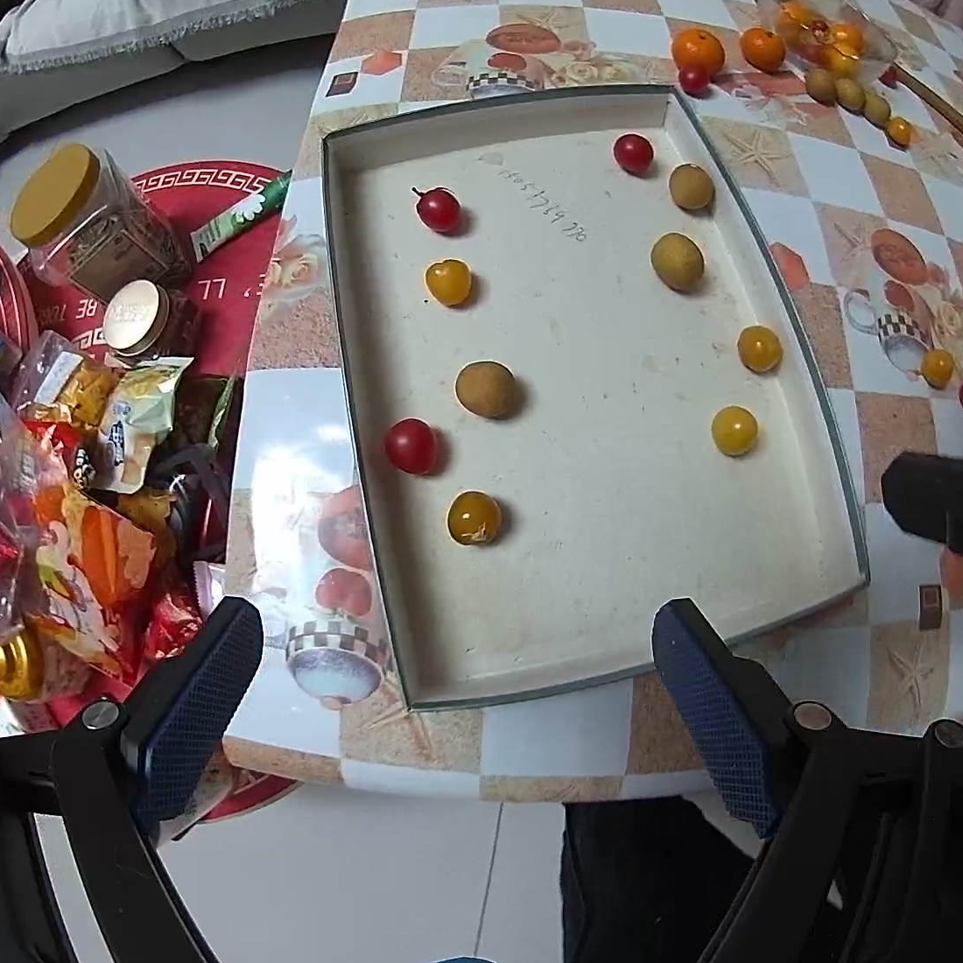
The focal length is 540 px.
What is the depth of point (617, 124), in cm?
27.5
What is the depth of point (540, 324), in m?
0.252
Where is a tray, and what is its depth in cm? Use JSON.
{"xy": [623, 506], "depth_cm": 23.2}
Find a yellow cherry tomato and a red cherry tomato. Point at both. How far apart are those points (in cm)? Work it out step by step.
Yellow cherry tomato: pixel (473, 518), depth ~ 21.8 cm
Red cherry tomato: pixel (409, 443), depth ~ 22.7 cm
Offset across the image ~ 4.1 cm
Depth offset = 22.7 - 21.8 = 0.9 cm
Straight-line distance = sqrt(offset across the image**2 + depth offset**2) = sqrt(4.1**2 + 0.9**2) = 4.2 cm
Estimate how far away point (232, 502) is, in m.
0.254
